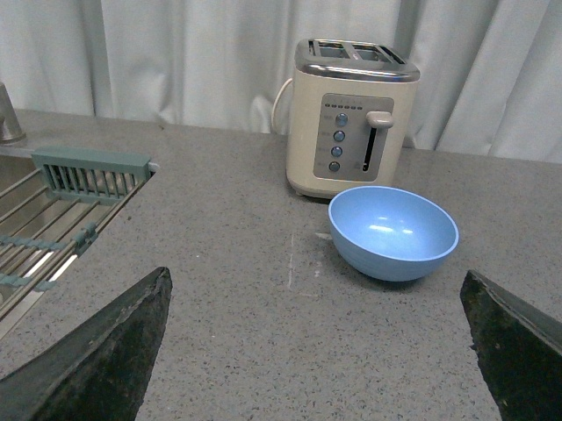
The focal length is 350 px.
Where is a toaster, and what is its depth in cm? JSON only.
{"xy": [354, 88], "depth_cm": 40.2}
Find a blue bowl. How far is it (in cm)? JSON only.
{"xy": [392, 234], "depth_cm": 42.9}
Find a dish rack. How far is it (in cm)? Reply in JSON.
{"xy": [79, 188], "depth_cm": 62.7}
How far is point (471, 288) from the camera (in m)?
0.09
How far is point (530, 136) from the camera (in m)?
0.66
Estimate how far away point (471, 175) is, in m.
0.62
